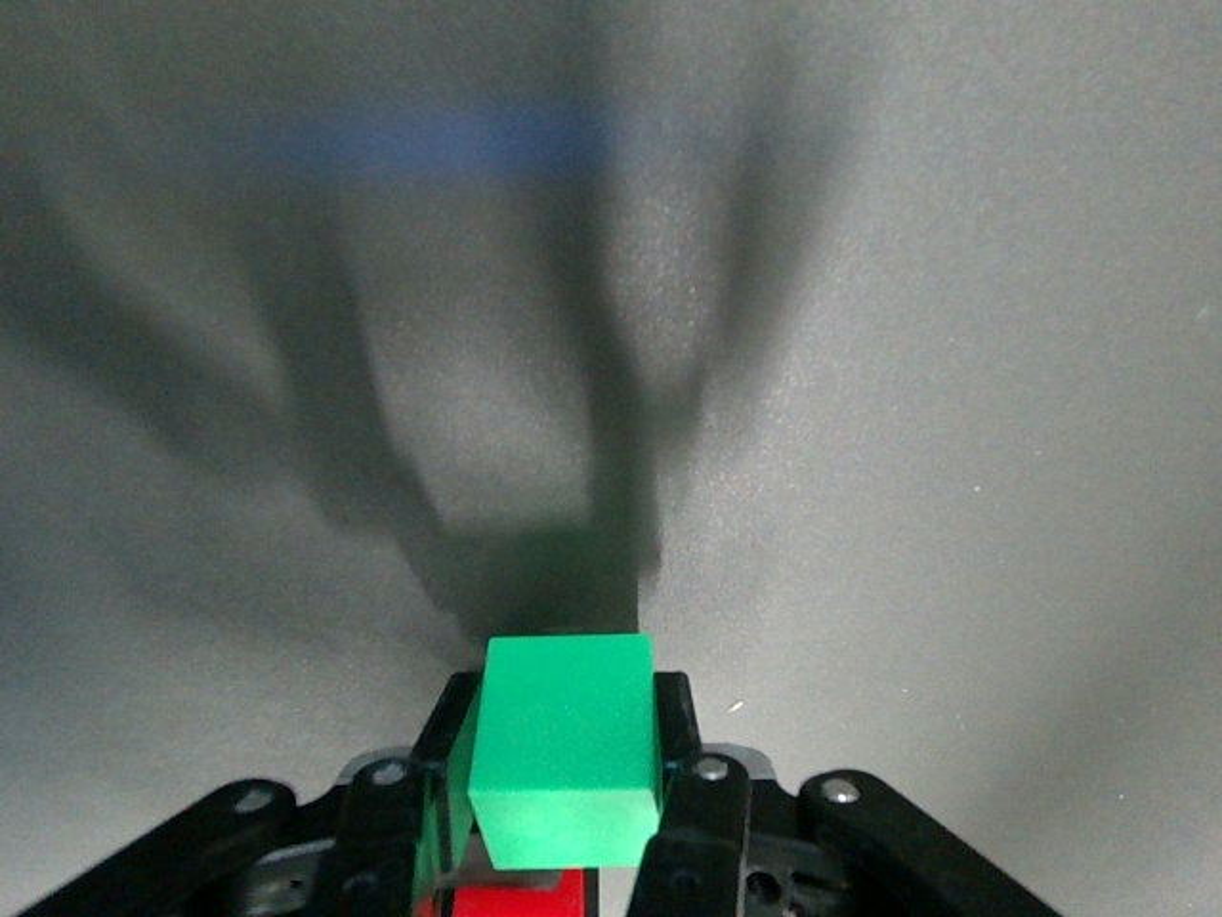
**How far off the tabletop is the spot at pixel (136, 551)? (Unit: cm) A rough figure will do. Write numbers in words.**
zero centimetres

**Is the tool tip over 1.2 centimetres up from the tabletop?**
yes

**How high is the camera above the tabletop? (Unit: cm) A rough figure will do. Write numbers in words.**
eleven centimetres

